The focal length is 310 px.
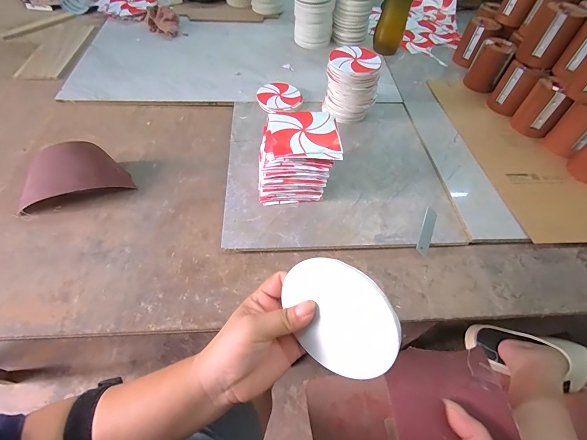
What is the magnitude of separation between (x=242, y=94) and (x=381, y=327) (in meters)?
0.658

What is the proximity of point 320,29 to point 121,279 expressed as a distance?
0.777 m

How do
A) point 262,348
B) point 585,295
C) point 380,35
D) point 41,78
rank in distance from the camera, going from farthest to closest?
1. point 380,35
2. point 41,78
3. point 585,295
4. point 262,348

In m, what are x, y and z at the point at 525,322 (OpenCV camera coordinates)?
(0.994, 0.440, 1.330)

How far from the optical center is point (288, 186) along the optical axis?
0.505 metres

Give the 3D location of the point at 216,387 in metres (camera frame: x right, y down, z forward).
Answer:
(-0.060, 0.130, 0.241)

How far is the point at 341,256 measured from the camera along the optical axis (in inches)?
19.58

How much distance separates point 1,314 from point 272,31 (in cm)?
90.8

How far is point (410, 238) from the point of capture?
504 millimetres

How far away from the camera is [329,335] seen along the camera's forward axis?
0.820 ft

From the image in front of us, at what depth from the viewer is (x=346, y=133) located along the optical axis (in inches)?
25.82

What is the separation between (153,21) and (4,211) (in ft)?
2.088

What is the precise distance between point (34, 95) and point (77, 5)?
1.481ft

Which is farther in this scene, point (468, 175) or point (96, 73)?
point (96, 73)

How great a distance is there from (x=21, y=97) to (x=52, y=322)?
0.573m

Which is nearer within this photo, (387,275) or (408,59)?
(387,275)

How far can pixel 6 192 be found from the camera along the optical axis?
54.3 cm

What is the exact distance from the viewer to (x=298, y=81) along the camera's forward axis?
76.8cm

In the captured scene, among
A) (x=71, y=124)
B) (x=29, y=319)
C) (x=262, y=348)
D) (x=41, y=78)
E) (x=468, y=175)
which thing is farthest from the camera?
(x=41, y=78)

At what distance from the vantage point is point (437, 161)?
613 millimetres

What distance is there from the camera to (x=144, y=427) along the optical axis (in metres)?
0.235

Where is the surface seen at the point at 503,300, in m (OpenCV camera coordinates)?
(0.310, 0.118, 0.459)

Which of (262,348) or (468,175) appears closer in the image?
(262,348)
